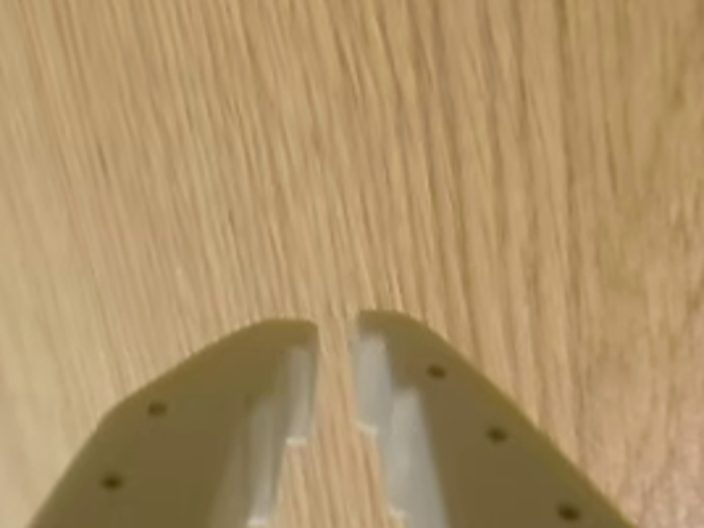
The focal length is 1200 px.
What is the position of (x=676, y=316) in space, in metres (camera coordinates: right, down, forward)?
(0.044, 0.008, 0.156)

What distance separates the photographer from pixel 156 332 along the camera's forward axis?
0.23 metres

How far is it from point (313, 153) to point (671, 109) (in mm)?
59

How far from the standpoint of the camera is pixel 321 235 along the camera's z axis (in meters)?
0.19

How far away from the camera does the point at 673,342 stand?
0.519 feet

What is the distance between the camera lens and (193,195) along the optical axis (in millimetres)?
201

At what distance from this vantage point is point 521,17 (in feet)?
0.48

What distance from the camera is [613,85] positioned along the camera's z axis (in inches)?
5.62

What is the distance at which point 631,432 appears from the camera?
0.17 m

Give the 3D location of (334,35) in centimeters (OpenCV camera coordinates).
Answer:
(-0.2, -3.1, 16.4)

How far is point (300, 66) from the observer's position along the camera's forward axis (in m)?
0.17

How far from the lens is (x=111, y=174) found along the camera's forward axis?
21.1cm

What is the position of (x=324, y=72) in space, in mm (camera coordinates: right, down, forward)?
(-4, -27, 169)
